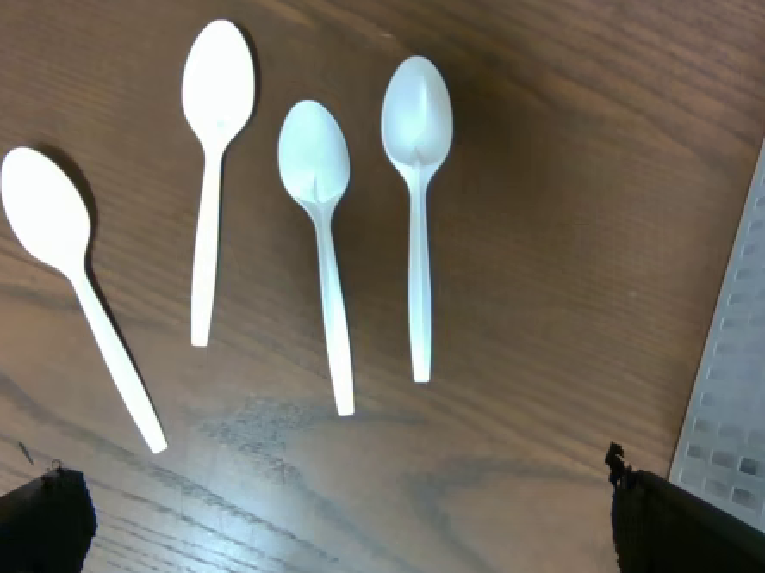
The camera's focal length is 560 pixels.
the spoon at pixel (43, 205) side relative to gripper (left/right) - left
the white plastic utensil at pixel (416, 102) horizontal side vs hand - right
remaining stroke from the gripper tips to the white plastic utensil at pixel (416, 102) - 23.8 centimeters
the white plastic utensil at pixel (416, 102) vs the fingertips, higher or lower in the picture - higher
